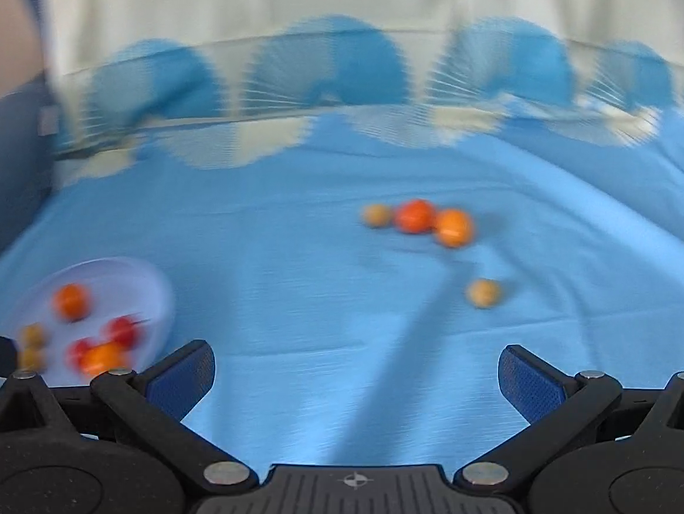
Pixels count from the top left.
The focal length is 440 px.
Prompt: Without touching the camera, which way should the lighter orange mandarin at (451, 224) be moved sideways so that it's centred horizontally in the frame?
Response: left

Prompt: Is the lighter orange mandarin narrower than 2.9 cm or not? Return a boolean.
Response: false

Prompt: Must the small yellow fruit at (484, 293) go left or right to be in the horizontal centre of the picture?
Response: left

